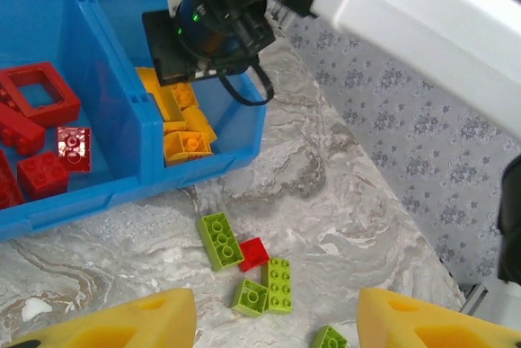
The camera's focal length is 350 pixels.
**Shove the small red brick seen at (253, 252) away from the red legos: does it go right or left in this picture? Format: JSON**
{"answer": "right"}

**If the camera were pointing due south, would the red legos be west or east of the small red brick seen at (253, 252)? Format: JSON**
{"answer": "east"}

